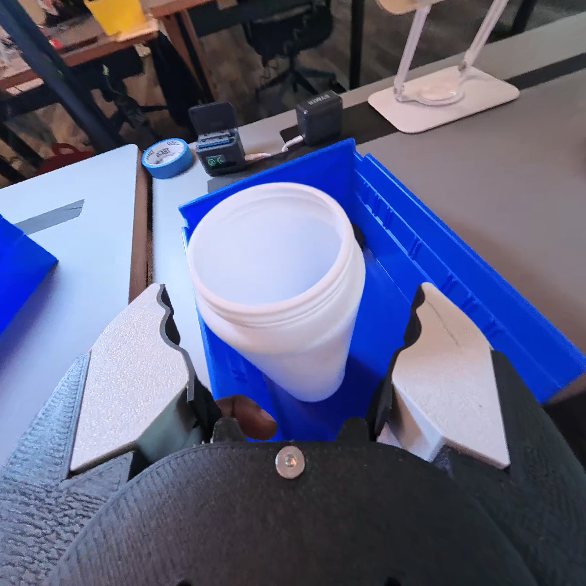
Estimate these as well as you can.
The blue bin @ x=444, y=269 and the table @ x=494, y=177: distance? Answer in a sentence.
As the crow flies, the blue bin @ x=444, y=269 to the table @ x=494, y=177 is 0.257 meters.

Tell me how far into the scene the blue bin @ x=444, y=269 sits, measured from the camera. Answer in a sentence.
By my estimate, the blue bin @ x=444, y=269 is 0.214 meters from the camera.

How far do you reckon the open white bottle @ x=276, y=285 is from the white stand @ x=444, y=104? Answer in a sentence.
As the crow flies, the open white bottle @ x=276, y=285 to the white stand @ x=444, y=104 is 0.552 meters.

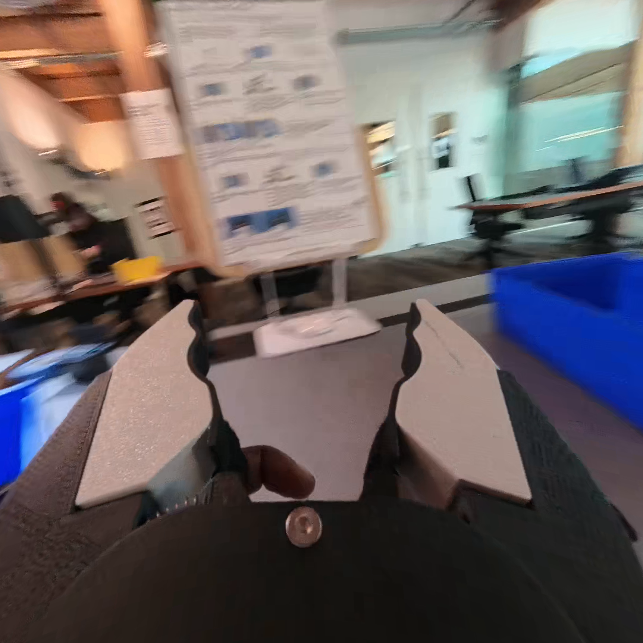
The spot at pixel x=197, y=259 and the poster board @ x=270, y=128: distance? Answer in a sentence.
As the crow flies, the spot at pixel x=197, y=259 to the poster board @ x=270, y=128 is 1.396 meters.

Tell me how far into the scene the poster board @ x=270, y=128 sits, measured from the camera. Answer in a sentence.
By my estimate, the poster board @ x=270, y=128 is 0.503 meters from the camera.

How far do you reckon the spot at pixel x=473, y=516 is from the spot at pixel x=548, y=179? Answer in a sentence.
As the crow flies, the spot at pixel x=473, y=516 to the spot at pixel x=548, y=179 is 6.250 meters.

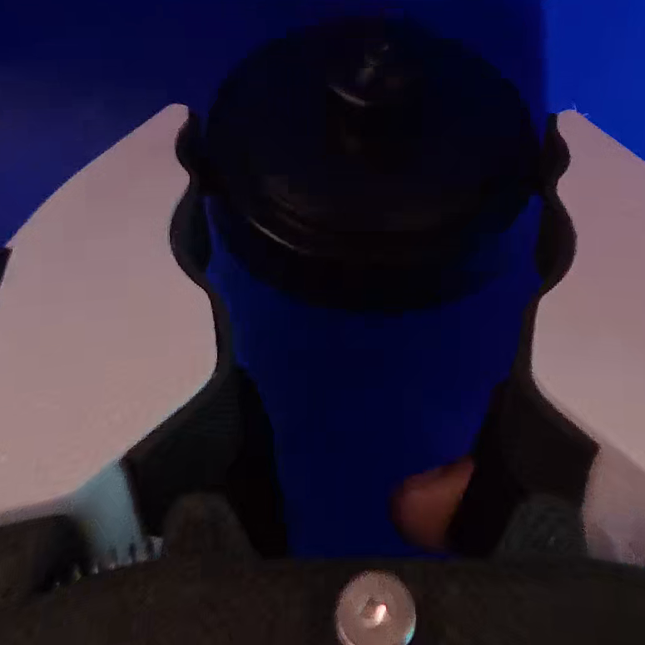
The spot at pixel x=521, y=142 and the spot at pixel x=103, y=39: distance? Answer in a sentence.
As the crow flies, the spot at pixel x=521, y=142 to the spot at pixel x=103, y=39 is 0.100 meters.

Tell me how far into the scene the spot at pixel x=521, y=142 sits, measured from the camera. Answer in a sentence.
By my estimate, the spot at pixel x=521, y=142 is 0.117 meters from the camera.

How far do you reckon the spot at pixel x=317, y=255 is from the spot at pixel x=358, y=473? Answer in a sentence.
As the crow flies, the spot at pixel x=317, y=255 to the spot at pixel x=358, y=473 is 0.063 meters.

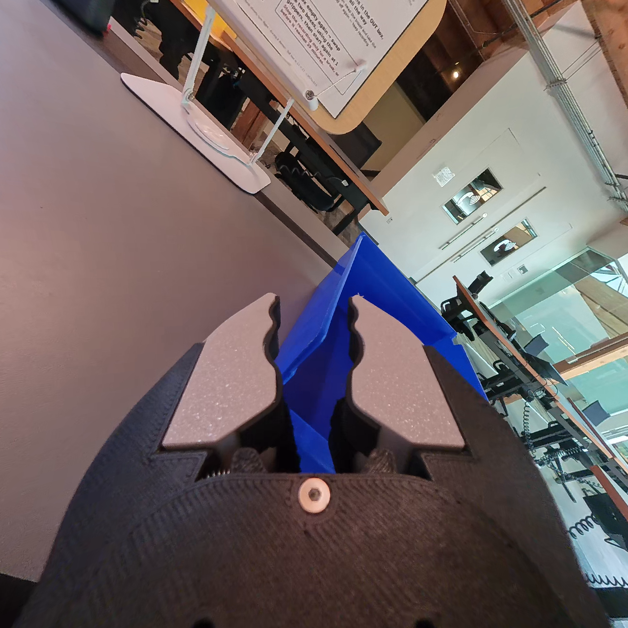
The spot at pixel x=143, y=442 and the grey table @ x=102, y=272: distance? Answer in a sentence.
As the crow flies, the spot at pixel x=143, y=442 to the grey table @ x=102, y=272 is 0.169 meters.

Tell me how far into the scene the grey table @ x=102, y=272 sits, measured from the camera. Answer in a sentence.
By my estimate, the grey table @ x=102, y=272 is 0.181 meters from the camera.

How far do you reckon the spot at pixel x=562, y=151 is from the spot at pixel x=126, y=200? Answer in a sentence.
As the crow flies, the spot at pixel x=562, y=151 to the spot at pixel x=126, y=200 is 5.558 meters.

